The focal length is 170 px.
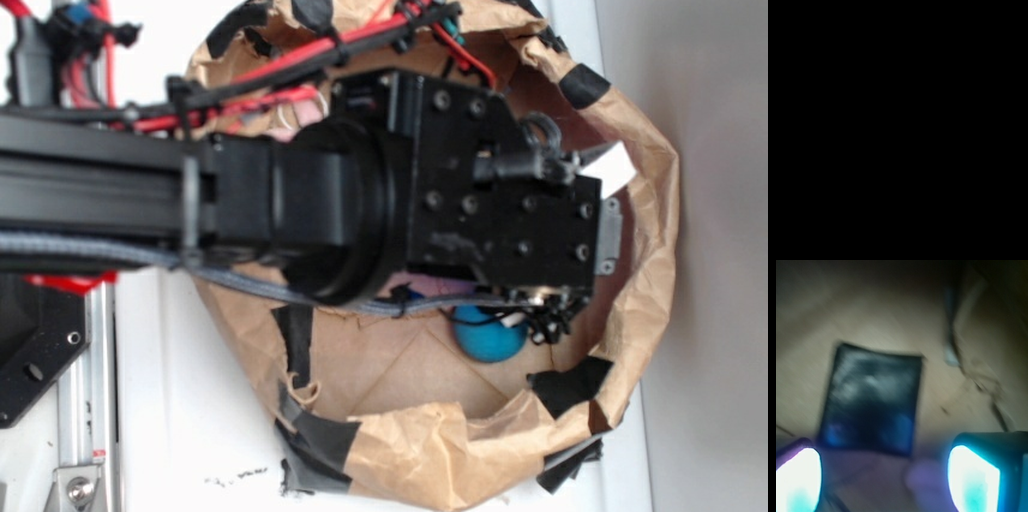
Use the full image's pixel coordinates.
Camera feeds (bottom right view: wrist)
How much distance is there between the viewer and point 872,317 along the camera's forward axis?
100 mm

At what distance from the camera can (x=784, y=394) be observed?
83 millimetres

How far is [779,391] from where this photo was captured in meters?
0.083

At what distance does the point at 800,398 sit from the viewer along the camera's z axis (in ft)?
0.278

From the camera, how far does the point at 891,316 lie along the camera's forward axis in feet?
0.339

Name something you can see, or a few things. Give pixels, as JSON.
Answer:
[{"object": "black box", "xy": [870, 400]}]

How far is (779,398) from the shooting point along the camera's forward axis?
0.083 metres

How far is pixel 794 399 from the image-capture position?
8.4cm
